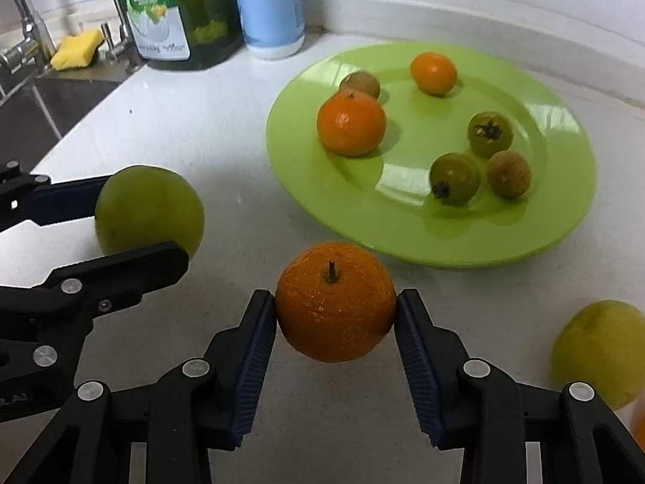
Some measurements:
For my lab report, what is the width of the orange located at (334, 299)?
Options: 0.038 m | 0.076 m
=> 0.038 m
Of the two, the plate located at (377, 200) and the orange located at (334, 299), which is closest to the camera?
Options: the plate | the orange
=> the orange
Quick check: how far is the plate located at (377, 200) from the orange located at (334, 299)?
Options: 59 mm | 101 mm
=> 101 mm
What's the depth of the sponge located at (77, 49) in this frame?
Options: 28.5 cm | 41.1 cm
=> 41.1 cm
